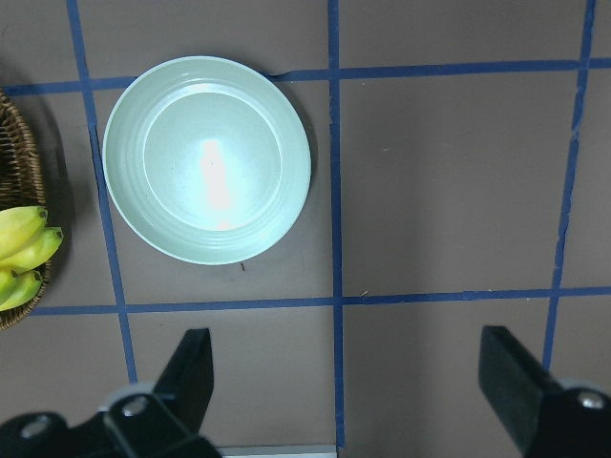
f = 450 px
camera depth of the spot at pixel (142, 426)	3.6 in
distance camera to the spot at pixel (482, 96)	17.0 in
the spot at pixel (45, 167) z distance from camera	17.6 in
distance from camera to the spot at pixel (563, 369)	20.3 in
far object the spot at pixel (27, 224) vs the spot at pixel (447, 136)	the spot at pixel (447, 136)
